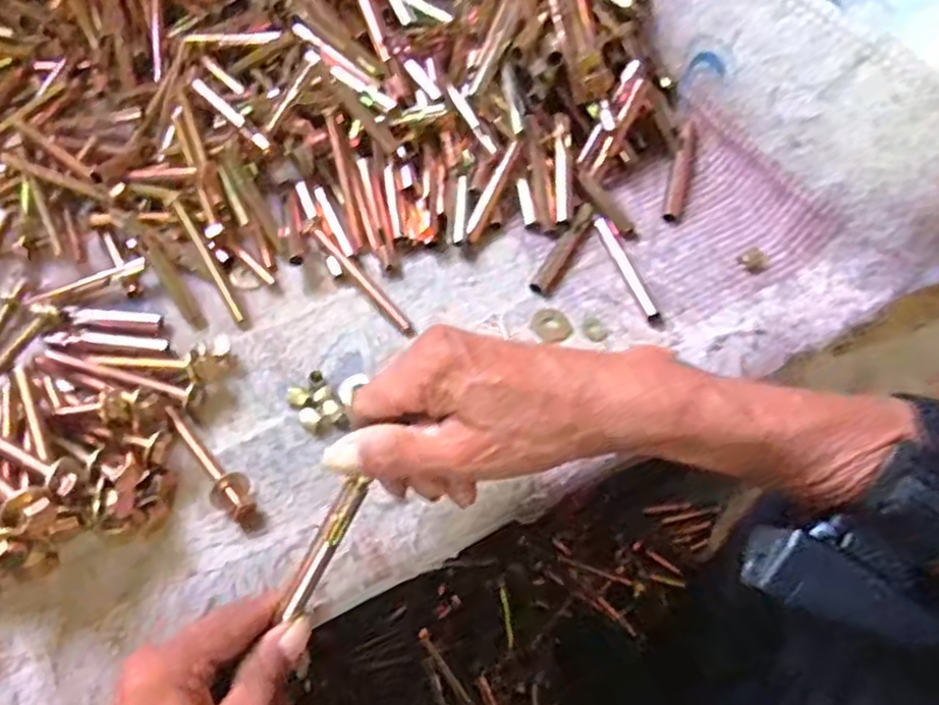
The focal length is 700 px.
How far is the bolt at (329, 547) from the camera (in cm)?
32.9
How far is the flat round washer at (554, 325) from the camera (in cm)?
47.0
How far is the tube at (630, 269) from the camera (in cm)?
48.0
